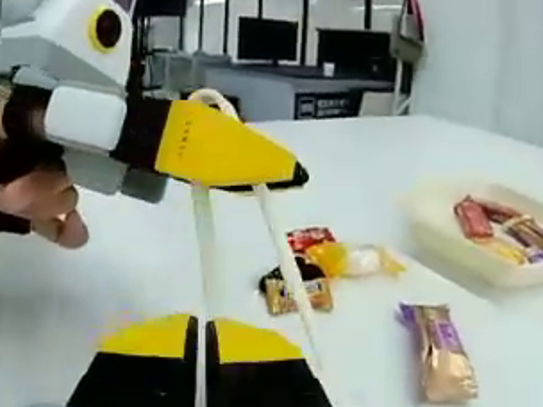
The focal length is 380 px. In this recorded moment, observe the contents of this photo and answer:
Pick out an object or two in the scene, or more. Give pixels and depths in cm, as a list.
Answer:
- container [495,229]: 36.7 cm
- brown bar [434,352]: 18.9 cm

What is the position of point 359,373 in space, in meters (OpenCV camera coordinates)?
(0.053, 0.097, 0.195)

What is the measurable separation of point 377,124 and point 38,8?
0.878m

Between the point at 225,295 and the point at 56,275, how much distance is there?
12.3cm

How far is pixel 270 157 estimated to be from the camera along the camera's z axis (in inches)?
5.17

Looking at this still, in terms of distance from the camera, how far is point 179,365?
0.079 meters

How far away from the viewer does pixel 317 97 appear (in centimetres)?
233.4

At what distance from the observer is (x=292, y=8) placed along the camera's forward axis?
4319mm

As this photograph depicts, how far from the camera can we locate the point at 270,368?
3.28 inches

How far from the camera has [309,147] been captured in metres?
0.646

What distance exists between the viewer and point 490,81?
2144 mm

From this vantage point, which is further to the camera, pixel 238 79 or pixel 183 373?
pixel 238 79

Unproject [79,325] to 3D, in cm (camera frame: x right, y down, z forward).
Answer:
(-11.1, 7.9, 20.0)

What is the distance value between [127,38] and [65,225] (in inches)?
4.62

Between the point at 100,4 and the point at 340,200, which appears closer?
the point at 100,4

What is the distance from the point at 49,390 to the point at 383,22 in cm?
401.6

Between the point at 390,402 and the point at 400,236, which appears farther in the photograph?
the point at 400,236

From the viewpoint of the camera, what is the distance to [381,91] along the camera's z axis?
2.557m
